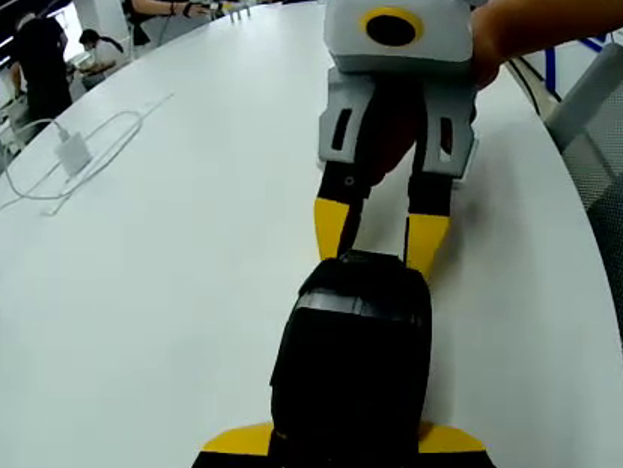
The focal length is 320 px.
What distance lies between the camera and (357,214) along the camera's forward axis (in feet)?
0.609

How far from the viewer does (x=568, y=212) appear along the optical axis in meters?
0.211

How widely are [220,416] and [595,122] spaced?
0.452 metres

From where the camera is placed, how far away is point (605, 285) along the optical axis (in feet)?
0.530

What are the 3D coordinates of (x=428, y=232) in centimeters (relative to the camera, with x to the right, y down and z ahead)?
(6.2, -0.2, 16.2)

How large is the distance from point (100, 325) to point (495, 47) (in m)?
0.357

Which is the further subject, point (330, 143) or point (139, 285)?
point (139, 285)

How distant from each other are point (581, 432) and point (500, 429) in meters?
0.058

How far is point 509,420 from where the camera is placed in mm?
121

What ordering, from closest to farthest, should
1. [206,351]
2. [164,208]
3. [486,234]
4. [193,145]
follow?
[206,351] → [486,234] → [164,208] → [193,145]

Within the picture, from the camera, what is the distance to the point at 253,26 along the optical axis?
89.5 cm

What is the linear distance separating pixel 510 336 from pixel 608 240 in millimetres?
181

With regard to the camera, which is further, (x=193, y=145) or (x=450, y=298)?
(x=193, y=145)

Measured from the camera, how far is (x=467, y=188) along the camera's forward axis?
240 millimetres

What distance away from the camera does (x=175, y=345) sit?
0.180 meters

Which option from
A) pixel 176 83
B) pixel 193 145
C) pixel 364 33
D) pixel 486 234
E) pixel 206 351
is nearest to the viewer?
pixel 364 33

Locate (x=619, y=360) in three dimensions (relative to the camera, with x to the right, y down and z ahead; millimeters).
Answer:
(201, 76, 122)

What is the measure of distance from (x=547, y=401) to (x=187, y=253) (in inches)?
10.32

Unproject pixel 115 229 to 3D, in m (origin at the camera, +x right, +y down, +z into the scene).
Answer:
(-0.192, -0.011, 0.268)

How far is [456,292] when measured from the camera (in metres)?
0.178

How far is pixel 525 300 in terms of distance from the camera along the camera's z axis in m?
0.167

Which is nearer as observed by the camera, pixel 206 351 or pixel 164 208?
pixel 206 351

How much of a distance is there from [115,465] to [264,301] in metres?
0.149
